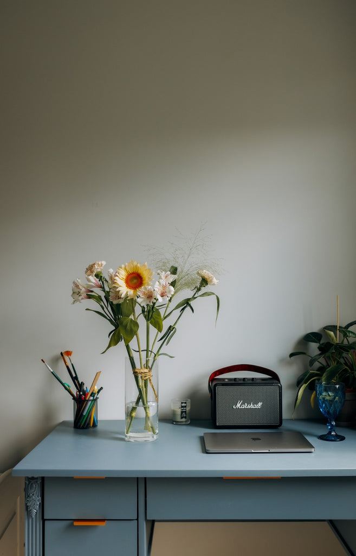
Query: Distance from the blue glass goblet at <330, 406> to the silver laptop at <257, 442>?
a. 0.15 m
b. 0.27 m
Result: b. 0.27 m
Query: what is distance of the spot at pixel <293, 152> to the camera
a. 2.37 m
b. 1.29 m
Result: a. 2.37 m
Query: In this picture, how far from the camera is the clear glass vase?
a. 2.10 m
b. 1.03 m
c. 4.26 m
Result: a. 2.10 m
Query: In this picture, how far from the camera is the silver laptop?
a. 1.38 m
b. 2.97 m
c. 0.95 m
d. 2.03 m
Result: d. 2.03 m
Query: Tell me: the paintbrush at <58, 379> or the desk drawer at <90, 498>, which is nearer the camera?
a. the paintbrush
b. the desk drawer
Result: b. the desk drawer
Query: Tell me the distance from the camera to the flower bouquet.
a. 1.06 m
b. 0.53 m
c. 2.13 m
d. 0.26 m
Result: c. 2.13 m
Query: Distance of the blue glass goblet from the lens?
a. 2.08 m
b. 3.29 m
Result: a. 2.08 m
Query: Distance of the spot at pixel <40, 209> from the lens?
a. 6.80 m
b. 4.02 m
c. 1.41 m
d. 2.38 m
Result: d. 2.38 m
